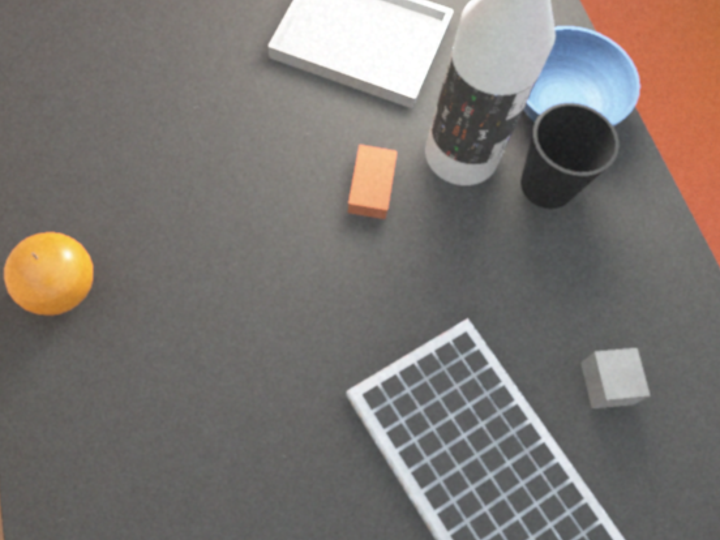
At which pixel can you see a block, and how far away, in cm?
[372, 181], 71.3 cm

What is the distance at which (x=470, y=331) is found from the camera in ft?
2.186

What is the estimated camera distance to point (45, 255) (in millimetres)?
611

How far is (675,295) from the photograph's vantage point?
71.0cm

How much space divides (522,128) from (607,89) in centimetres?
10.1

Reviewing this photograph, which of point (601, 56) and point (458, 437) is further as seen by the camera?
point (601, 56)

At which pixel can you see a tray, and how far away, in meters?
(361, 35), 0.803 meters

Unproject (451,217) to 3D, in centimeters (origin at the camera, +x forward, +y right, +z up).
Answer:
(72.6, 9.0, 5.2)

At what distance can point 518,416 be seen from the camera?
63.7 centimetres

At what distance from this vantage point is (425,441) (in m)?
0.623

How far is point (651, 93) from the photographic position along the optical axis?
1631 mm

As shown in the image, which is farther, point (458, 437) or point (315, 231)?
point (315, 231)

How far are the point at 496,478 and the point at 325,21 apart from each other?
508mm

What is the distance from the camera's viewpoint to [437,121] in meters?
0.689

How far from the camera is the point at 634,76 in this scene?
0.751 metres

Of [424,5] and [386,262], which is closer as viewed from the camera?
[386,262]

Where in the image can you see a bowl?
(586,76)

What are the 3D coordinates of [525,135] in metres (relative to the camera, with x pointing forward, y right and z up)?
(0.770, 0.172, 0.141)

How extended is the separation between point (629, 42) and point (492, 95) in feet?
4.093

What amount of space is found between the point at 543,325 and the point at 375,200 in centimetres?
19.6
